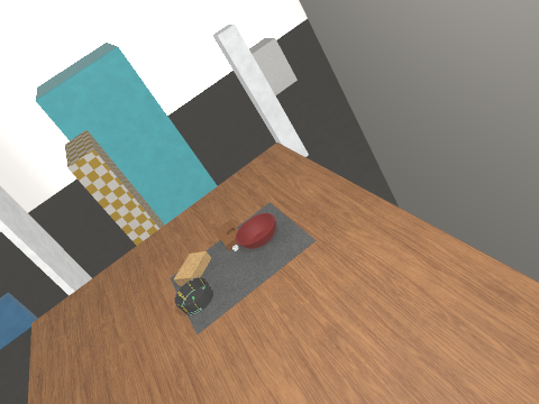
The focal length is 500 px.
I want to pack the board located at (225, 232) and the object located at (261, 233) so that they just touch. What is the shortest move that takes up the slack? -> 1 cm.
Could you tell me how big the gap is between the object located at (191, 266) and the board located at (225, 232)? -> 4 cm.
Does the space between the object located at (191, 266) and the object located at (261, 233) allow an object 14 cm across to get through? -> No.
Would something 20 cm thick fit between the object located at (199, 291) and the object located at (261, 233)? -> No.
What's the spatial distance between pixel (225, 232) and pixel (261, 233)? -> 10 cm.
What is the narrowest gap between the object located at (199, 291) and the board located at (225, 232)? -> 11 cm.
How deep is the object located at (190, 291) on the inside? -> 3 cm.
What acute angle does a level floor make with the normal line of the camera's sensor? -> 28°.
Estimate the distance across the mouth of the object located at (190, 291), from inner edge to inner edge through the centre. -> 8 cm.
